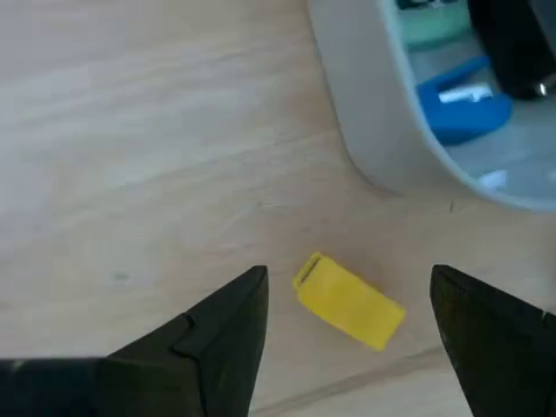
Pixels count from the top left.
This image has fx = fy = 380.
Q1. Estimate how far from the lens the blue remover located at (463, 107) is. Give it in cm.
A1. 12.3

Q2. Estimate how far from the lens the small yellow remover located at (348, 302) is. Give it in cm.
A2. 12.6

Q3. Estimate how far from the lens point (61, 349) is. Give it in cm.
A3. 14.6

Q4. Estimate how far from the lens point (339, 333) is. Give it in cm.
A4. 14.6

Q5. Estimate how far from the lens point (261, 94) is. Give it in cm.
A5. 14.6

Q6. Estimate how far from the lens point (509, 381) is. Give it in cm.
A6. 6.6

